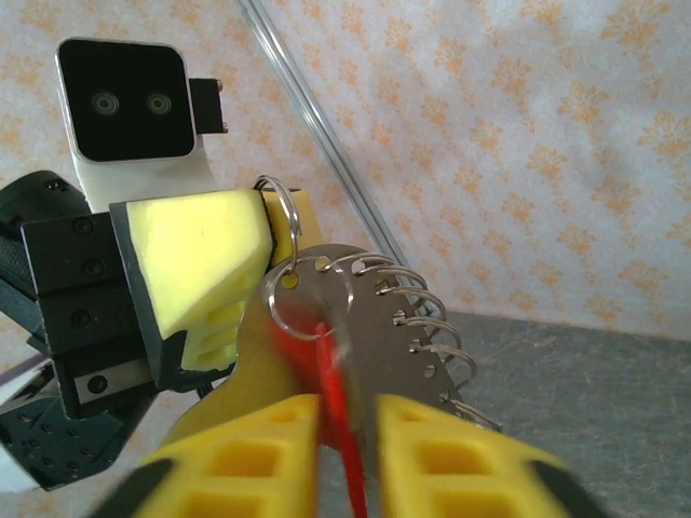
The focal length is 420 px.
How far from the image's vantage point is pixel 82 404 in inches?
5.48

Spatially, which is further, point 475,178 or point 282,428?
point 475,178

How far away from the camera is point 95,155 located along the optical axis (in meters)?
0.148

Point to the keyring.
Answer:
(429, 322)

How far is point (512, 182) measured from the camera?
0.628m

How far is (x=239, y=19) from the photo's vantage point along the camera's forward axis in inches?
31.69

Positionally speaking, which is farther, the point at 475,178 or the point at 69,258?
the point at 475,178

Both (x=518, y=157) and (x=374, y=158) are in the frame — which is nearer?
(x=518, y=157)

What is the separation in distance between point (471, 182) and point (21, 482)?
641 millimetres

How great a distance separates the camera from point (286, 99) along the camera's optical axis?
33.58 inches

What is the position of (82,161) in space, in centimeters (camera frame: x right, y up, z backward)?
(-9.4, 3.3, -14.7)

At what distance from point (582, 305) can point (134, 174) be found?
68.8 cm

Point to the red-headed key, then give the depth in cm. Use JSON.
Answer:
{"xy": [332, 367], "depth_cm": 9.1}

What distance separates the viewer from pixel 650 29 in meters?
0.405

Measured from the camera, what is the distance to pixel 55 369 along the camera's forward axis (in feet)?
0.447

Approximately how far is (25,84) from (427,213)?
692 millimetres

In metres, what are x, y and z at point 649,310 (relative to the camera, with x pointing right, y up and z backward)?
(0.416, -0.076, -0.580)

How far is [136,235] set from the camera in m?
0.103

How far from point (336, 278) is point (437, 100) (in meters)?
0.606
